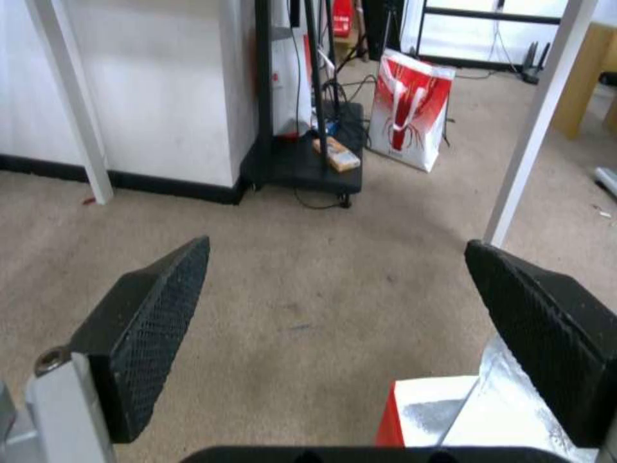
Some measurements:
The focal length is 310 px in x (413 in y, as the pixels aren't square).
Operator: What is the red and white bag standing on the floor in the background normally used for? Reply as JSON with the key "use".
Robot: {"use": "carrying items"}
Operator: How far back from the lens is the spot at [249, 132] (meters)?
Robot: About 1.129 meters
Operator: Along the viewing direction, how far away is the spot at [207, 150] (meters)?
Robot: About 0.974 meters
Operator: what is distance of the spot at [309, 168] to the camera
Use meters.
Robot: About 1.085 meters
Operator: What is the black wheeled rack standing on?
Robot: The black wheeled rack is standing on the carpeted floor.
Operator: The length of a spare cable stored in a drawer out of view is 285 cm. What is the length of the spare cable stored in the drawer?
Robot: The spare cable is 285 cm long.
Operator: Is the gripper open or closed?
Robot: The gripper is open.
